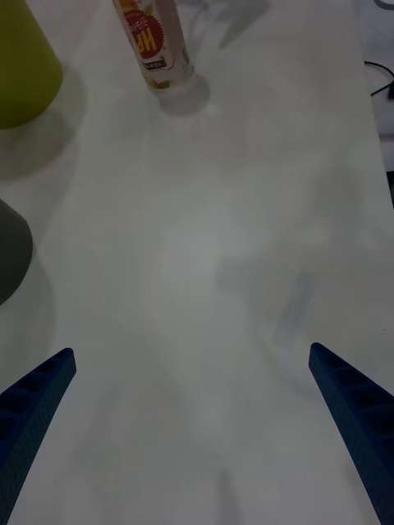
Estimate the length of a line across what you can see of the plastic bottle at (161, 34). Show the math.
Real size ≈ 6.2 cm
Opposite edges: (132, 47), (180, 27)
Apparent size = √((180 − 132)² + (47 − 27)²) = 52 px
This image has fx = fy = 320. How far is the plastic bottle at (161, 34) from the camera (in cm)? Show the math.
Distance = focal length × real size / apparent size = 320 × 6.2 / 52 = 38.2 cm
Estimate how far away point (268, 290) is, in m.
0.339
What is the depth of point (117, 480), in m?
0.310
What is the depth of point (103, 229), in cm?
40.6
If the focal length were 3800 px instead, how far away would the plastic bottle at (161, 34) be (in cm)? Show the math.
Distance = focal length × real size / apparent size = 3800 × 6.2 / 52 = 453.1 cm
